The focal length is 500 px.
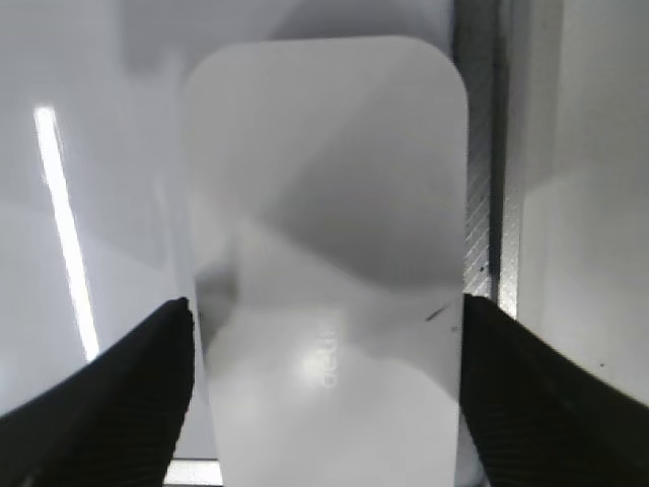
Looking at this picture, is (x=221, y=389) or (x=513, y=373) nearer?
(x=513, y=373)

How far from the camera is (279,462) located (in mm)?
125

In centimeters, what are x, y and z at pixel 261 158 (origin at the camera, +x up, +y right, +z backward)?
(1.4, -1.4, -10.3)

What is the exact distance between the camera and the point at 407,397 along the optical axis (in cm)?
11.5

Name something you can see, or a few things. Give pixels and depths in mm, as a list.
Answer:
- eraser [325,203]: 104 mm

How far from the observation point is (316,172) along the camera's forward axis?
0.10 meters

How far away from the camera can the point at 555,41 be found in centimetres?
12.6

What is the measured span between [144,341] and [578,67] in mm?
121

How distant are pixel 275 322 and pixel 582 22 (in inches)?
4.13

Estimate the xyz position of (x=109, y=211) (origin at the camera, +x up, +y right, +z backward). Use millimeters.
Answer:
(4, -62, -143)

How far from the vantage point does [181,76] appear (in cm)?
12.9

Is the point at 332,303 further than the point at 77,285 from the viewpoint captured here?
No

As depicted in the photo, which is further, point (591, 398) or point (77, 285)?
point (77, 285)

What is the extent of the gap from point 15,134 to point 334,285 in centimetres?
10.0

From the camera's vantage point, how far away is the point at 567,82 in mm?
129

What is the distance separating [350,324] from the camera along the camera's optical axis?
109mm

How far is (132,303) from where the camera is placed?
151 millimetres

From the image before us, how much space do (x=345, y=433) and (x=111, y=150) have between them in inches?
3.79
